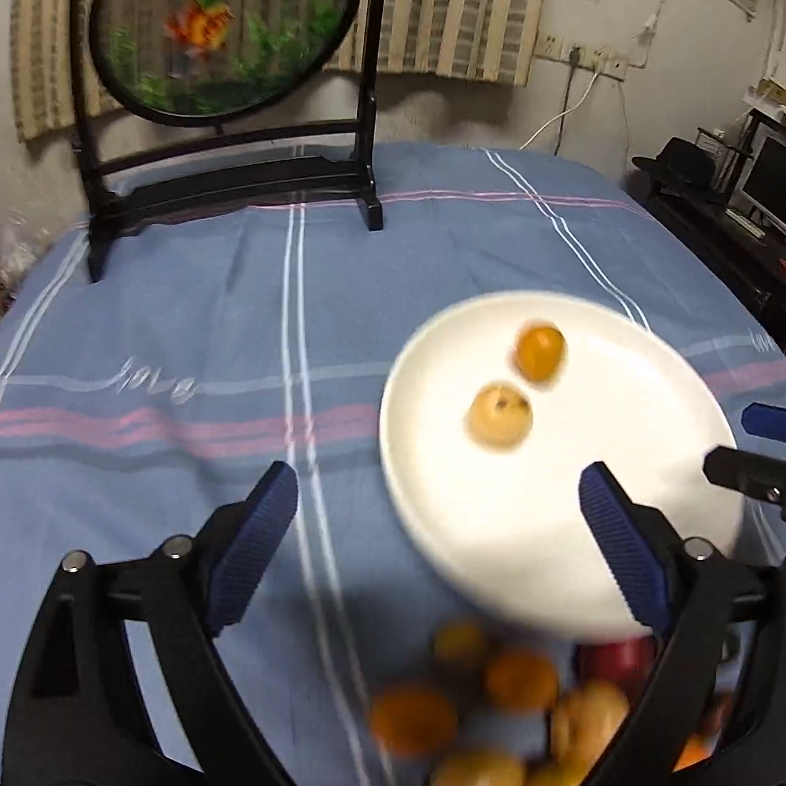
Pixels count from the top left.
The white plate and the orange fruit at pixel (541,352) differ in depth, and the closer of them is the white plate.
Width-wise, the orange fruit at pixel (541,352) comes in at 4cm.
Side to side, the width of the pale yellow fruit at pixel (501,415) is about 4cm.
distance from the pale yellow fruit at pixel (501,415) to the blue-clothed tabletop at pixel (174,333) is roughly 26cm
